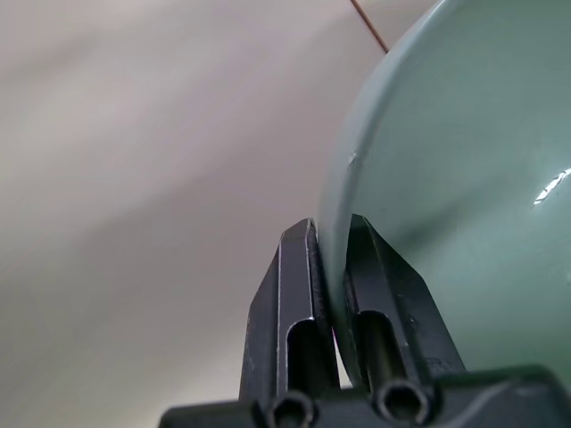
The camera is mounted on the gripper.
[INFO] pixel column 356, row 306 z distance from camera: 6.3 cm.
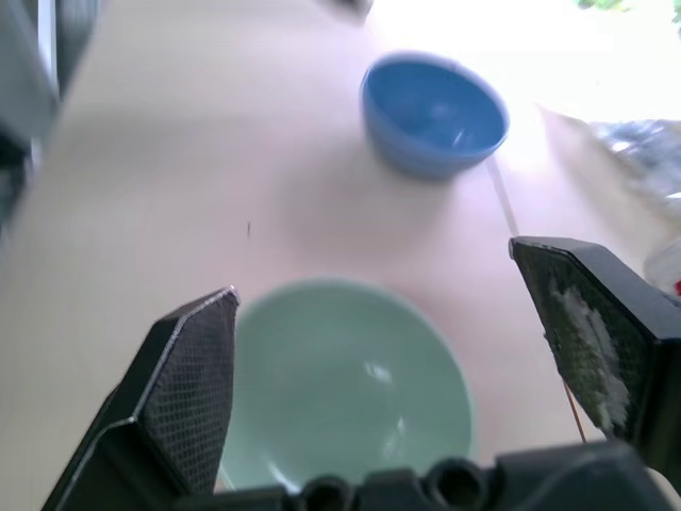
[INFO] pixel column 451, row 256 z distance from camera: 35.5 cm.
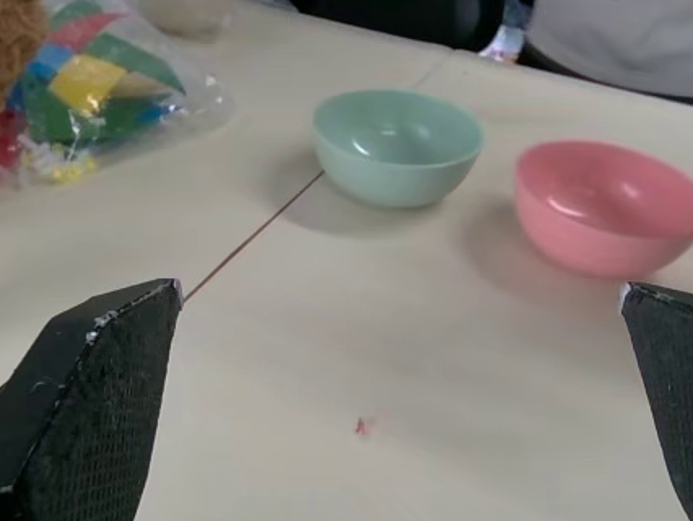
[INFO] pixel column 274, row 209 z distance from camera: 46.0 cm.
